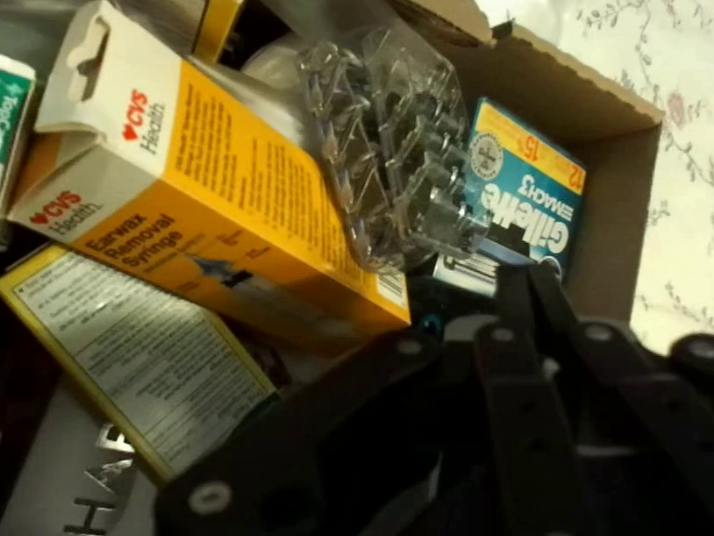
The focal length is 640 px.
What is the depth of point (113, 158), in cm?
14.9
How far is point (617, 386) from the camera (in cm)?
10.4
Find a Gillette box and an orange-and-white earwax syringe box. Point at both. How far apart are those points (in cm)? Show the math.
Gillette box: pixel (530, 175), depth ≈ 29.3 cm
Orange-and-white earwax syringe box: pixel (167, 183), depth ≈ 15.9 cm
Difference in the image plane ≈ 11.6 cm
Depth difference = 29.3 - 15.9 = 13.4 cm
Straight-line distance = √(difference in the image plane² + depth difference²) = √(11.6² + 13.4²) = 17.7 cm
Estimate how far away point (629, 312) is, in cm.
28.1
